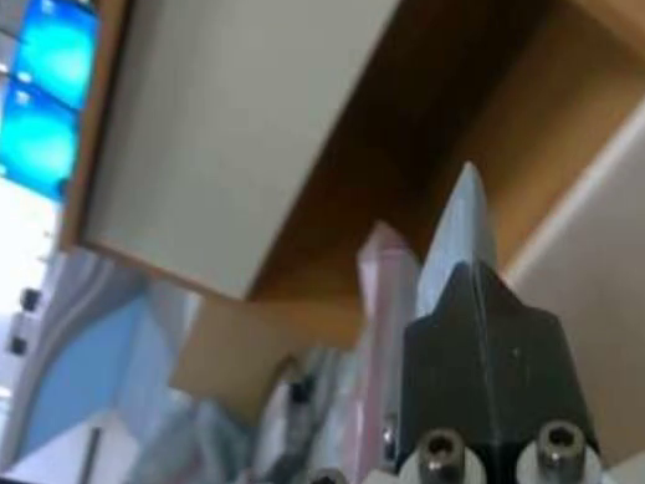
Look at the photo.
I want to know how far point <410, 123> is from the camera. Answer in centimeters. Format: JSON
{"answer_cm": 84.2}
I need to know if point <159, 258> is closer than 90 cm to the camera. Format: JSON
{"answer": true}
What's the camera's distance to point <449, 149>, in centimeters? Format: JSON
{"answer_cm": 75.2}
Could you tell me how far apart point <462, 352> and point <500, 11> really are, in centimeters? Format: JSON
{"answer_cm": 65.5}
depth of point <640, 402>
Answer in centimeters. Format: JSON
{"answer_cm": 26.0}
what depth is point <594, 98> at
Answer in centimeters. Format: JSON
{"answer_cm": 51.1}
